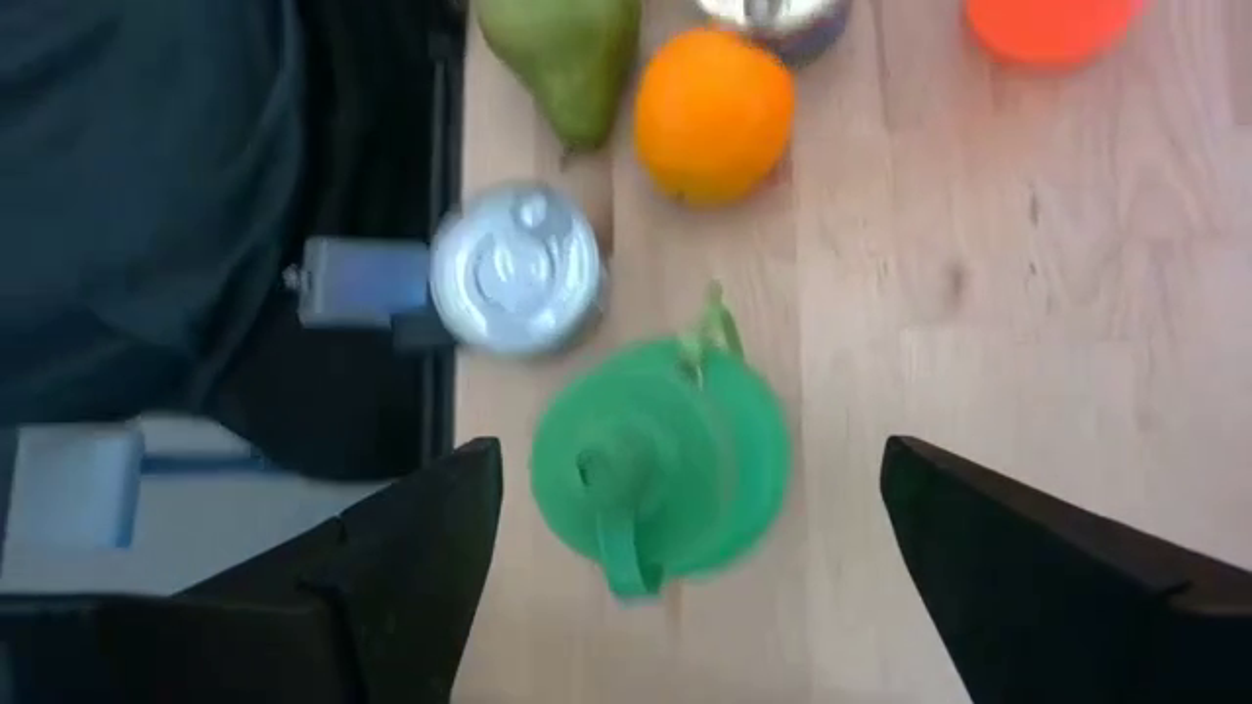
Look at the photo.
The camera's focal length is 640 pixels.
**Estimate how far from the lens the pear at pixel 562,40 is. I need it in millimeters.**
298

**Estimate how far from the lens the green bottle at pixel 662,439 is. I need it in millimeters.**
136

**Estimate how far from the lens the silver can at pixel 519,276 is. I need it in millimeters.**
304

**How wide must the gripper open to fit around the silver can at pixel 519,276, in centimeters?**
9

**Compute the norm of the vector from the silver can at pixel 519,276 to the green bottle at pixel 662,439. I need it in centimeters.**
19

